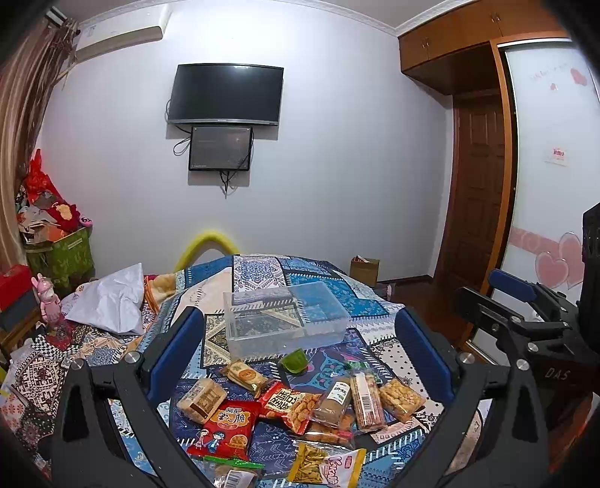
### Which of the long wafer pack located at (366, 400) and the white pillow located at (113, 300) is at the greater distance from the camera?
the white pillow

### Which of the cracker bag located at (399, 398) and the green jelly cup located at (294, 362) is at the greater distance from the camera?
the green jelly cup

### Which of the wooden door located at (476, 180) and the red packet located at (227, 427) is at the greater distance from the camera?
the wooden door

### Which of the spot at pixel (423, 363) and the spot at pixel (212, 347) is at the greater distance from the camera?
the spot at pixel (212, 347)

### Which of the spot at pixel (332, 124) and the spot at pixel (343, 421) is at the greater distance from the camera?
the spot at pixel (332, 124)

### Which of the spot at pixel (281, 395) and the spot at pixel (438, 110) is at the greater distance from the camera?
the spot at pixel (438, 110)

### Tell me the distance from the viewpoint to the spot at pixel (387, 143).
1.665 meters

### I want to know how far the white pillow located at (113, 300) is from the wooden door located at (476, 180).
2.608 meters

